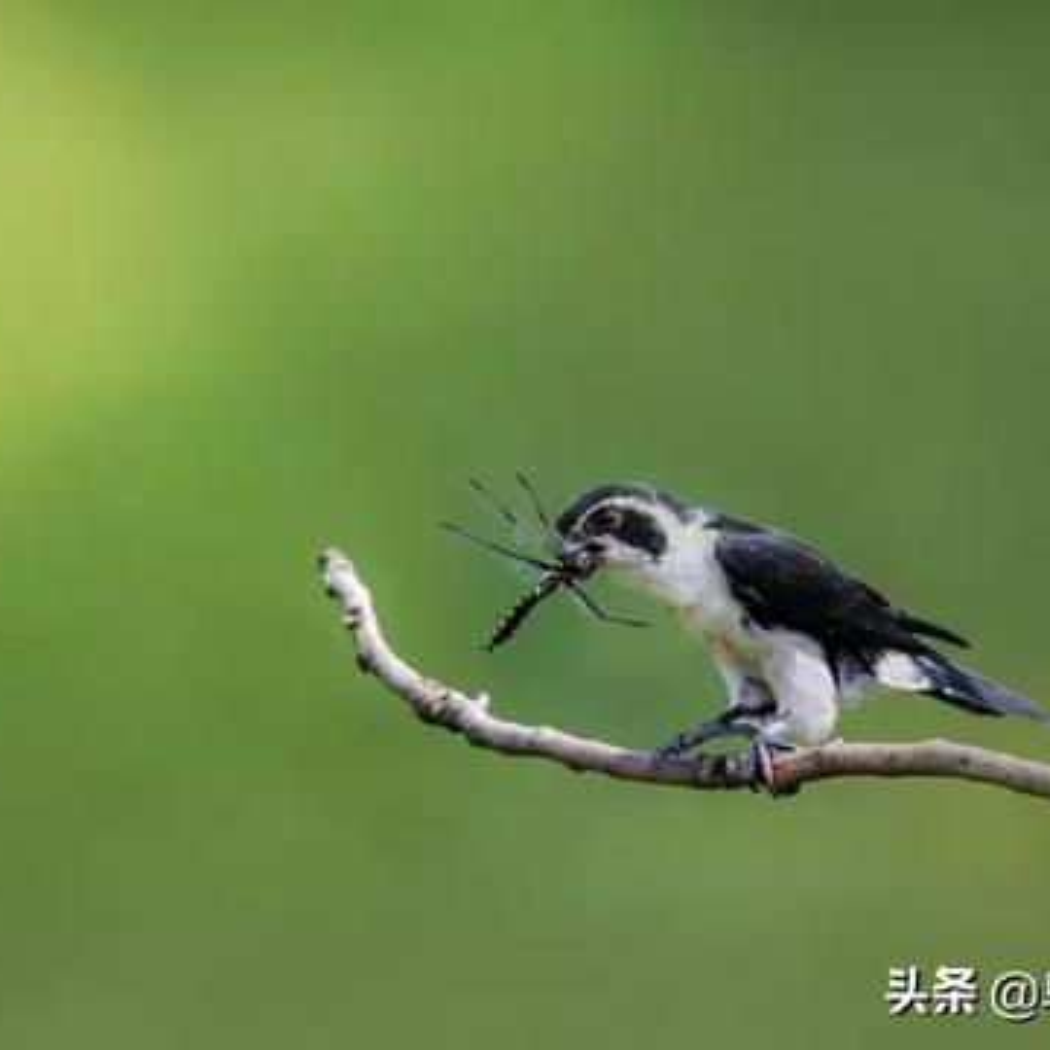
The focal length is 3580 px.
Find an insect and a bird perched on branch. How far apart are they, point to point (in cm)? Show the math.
Insect: at (541, 567), depth: about 112.0 cm
Bird perched on branch: at (762, 619), depth: about 112.7 cm
Offset across the image: about 7.2 cm
Depth offset = 112.7 - 112.0 = 0.7 cm
Straight-line distance = sqrt(offset across the image^2 + depth offset^2) = sqrt(7.2^2 + 0.7^2) = 7.2 cm
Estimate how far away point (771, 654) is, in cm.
112.8
